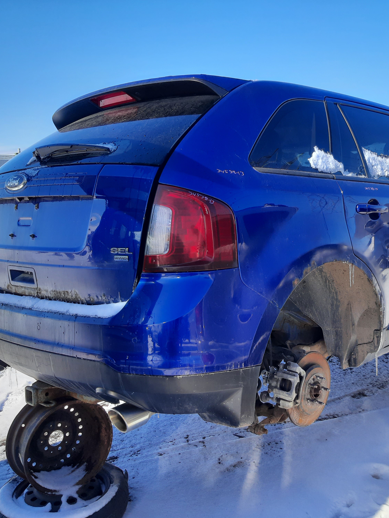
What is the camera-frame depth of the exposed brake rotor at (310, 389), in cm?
219.3
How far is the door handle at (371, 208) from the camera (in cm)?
225.1
